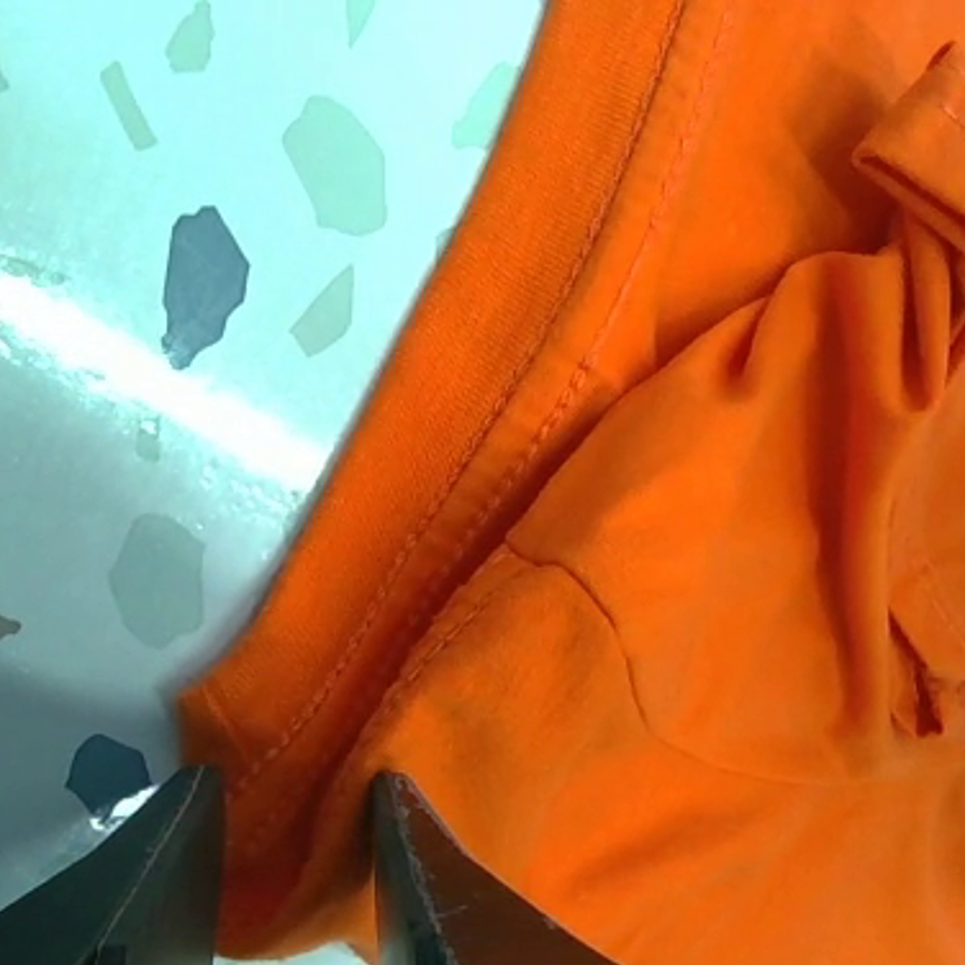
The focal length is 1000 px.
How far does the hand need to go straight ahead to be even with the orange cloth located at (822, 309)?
85 millimeters

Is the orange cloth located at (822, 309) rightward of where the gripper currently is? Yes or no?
yes

